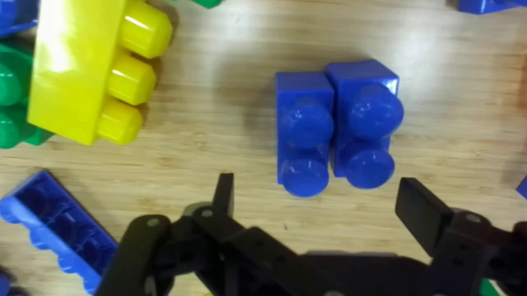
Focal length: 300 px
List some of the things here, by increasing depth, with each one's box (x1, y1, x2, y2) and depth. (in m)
blue toy block: [326, 60, 404, 189]; 0.144 m
blue toy block: [275, 72, 334, 197]; 0.158 m
yellow toy block: [28, 0, 173, 145]; 0.171 m
blue toy block: [0, 171, 117, 294]; 0.237 m

